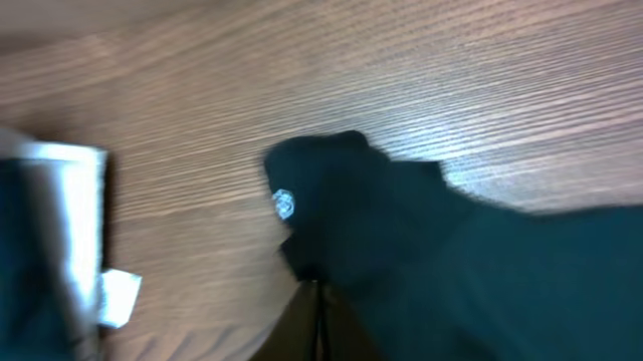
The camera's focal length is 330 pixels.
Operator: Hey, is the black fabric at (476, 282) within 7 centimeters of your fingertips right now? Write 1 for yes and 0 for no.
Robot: 0
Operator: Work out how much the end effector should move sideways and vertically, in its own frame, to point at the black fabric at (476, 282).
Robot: right by 10.4 centimeters, down by 8.4 centimeters
